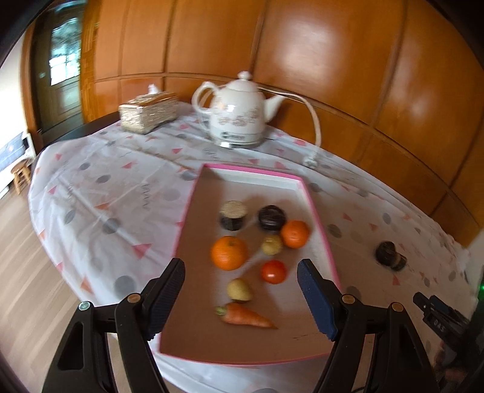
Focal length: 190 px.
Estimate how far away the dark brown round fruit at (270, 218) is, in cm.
27.8
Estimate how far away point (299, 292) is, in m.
0.20
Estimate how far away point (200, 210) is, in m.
0.27
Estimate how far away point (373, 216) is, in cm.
35.6
